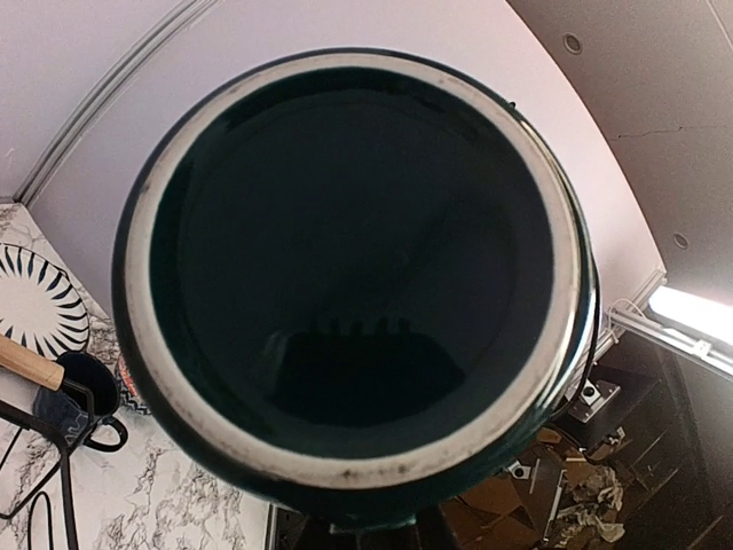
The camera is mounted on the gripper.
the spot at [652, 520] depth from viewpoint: 2.629 m.
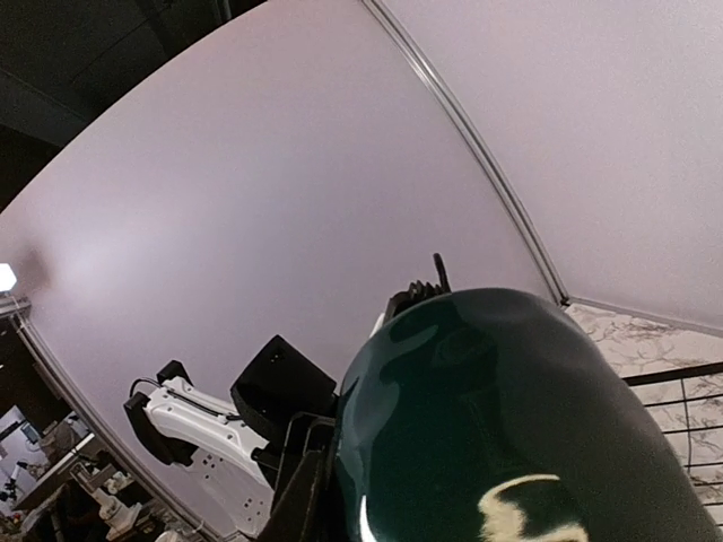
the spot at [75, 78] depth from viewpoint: 2.522 m.
